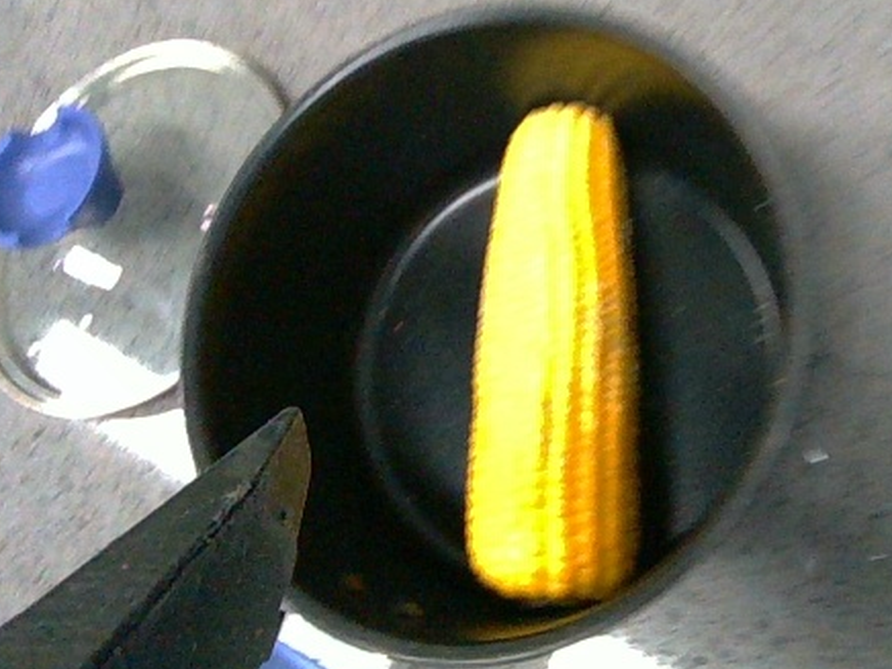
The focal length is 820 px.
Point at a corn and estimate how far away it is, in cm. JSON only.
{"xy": [553, 430], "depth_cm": 22.3}
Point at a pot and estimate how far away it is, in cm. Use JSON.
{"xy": [340, 266], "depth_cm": 28.0}
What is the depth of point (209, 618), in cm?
7.7
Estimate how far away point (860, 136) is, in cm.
27.4
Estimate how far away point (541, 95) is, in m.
0.258
